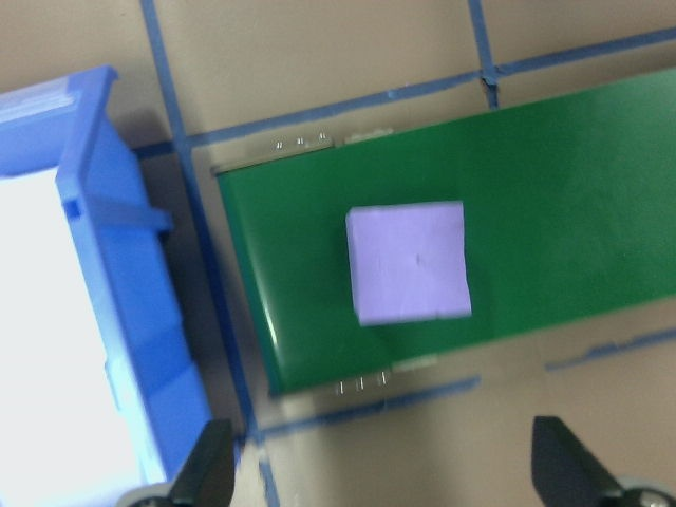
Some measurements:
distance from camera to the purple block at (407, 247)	290 mm
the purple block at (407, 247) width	68 mm
